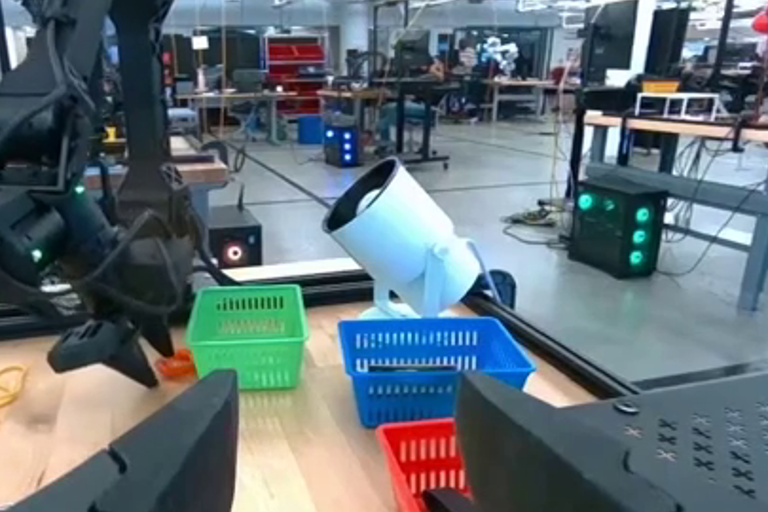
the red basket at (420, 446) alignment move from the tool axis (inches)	right by 2.9; down by 7.5
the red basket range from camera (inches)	16.6
